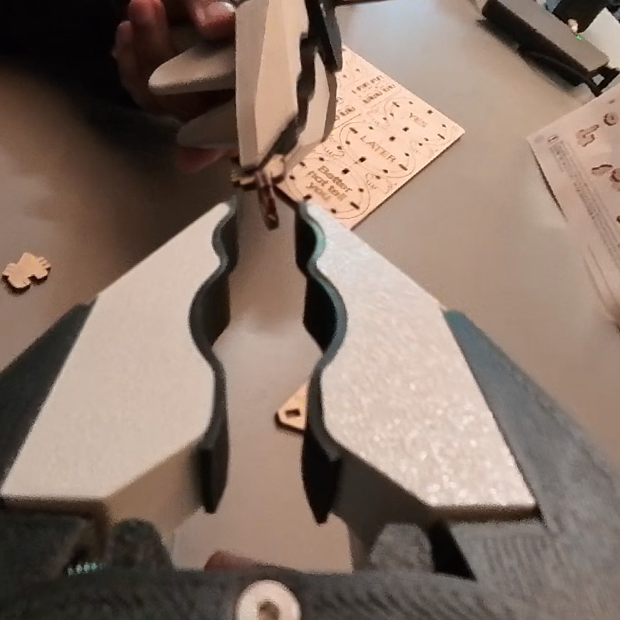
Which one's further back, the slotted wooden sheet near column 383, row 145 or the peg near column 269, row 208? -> The slotted wooden sheet, it's more distant.
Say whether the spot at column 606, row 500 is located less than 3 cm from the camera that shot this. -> no
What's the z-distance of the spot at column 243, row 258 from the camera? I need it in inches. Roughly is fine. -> The depth is 10 in.
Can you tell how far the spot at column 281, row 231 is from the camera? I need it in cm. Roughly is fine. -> Estimated at 27 cm.
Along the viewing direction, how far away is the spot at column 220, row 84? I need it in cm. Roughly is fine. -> The spot at column 220, row 84 sits about 17 cm away.
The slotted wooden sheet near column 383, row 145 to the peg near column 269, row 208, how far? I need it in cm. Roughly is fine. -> Around 21 cm, point to point.
